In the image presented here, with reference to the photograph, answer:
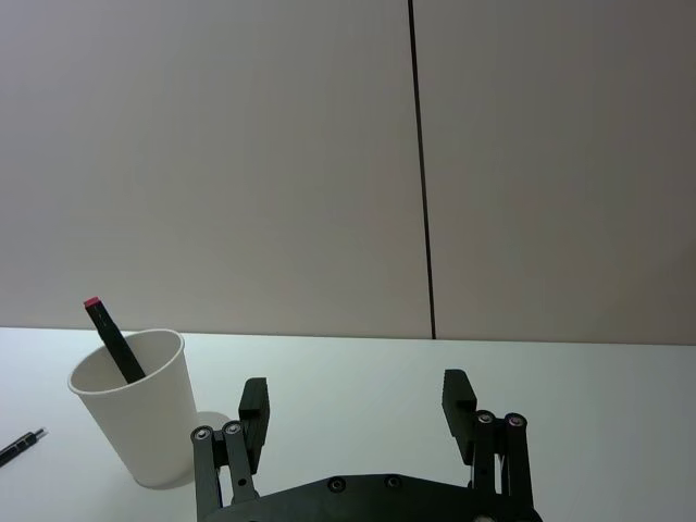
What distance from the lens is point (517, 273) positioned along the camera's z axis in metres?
0.449

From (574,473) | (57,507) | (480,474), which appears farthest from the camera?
(57,507)

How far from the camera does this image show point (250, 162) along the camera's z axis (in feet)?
1.553

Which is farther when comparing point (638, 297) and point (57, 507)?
point (638, 297)

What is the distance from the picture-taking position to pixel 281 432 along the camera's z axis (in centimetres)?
41.1

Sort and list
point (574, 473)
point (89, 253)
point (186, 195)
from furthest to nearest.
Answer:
point (89, 253)
point (186, 195)
point (574, 473)

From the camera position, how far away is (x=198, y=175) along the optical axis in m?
0.496

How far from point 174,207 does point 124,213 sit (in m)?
0.078

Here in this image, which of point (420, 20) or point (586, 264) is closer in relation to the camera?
point (420, 20)

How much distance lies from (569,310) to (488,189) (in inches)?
6.29

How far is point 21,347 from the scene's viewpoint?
62.3cm

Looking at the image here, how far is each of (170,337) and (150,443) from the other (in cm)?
8.9

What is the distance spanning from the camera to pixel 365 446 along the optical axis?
0.383 meters

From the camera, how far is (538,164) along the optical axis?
39.8 cm

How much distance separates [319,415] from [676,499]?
29.0 centimetres

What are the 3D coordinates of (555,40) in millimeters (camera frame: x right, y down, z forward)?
(175, -184, 353)

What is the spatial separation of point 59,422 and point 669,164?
656mm

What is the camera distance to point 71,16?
451 millimetres

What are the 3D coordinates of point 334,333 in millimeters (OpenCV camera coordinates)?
(-14, 91, 543)

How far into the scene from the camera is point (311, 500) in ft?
0.349

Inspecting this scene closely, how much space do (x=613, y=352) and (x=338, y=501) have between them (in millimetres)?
444

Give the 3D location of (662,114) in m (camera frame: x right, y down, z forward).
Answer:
(0.266, -0.123, 0.355)

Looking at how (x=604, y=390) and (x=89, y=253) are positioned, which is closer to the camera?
(x=604, y=390)
